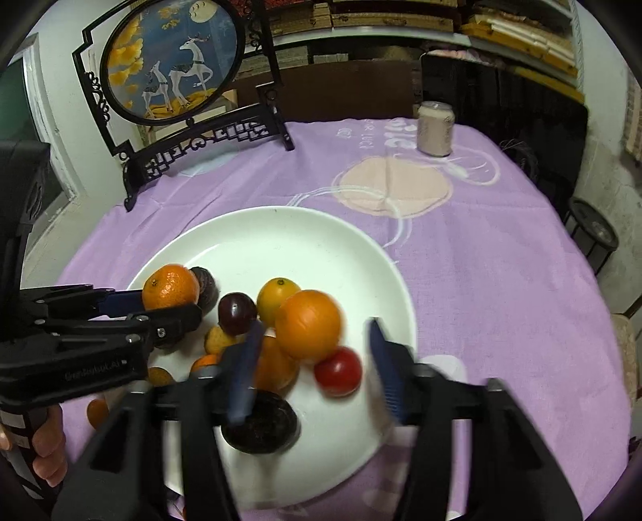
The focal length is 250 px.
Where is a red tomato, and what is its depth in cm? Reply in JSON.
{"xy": [337, 375], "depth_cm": 12.8}
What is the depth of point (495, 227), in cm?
22.3
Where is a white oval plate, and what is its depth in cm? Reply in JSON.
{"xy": [246, 248], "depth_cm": 24.0}
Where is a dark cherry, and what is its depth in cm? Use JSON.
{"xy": [237, 310], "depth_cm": 15.3}
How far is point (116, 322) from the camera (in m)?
0.08
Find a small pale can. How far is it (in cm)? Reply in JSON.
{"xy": [435, 125], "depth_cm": 32.1}
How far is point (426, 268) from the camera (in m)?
0.21
